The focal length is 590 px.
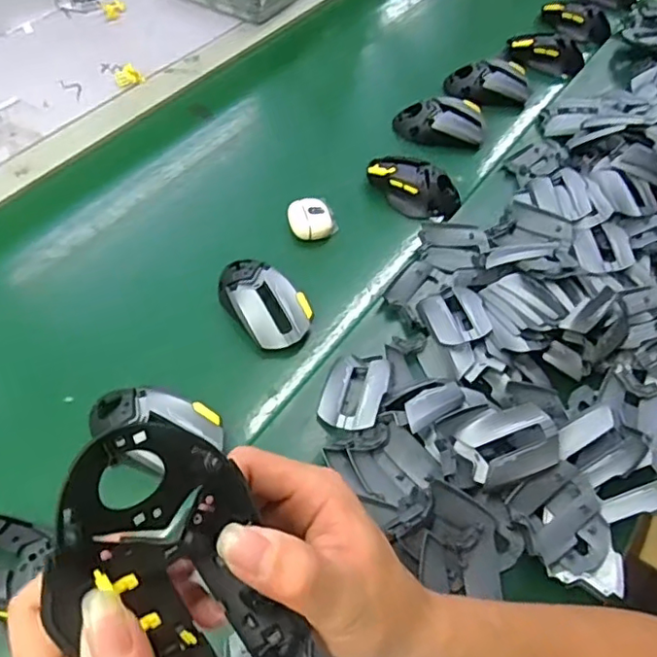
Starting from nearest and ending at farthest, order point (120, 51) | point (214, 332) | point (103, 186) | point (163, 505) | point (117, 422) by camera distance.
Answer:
point (163, 505)
point (117, 422)
point (214, 332)
point (103, 186)
point (120, 51)

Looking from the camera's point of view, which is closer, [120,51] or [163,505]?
[163,505]

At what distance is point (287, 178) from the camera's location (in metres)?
0.71

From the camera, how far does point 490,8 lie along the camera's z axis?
51.72 inches

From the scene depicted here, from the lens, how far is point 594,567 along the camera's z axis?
463mm

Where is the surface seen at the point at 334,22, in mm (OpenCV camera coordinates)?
(11, -522, 1011)

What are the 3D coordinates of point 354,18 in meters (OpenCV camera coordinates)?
(0.046, -0.552, 1.055)

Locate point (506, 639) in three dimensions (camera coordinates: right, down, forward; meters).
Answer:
(0.086, 0.150, 0.286)

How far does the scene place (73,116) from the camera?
0.74 m

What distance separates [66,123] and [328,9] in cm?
50.4

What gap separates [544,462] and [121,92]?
670 mm

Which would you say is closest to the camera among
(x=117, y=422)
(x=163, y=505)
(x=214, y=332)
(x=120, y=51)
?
(x=163, y=505)

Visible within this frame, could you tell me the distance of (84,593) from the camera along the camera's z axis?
0.20 m

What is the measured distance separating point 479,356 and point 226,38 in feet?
2.01

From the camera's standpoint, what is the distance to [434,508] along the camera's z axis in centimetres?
46.3

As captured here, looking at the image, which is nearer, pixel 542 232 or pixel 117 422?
pixel 117 422

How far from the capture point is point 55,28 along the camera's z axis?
2.761 feet

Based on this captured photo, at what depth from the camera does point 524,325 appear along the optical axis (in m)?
0.55

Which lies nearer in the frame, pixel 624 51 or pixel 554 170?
pixel 554 170

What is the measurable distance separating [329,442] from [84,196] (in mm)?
409

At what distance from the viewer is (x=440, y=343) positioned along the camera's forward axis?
55.4cm

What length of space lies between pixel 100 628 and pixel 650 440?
1.575 ft

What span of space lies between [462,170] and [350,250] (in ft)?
0.71
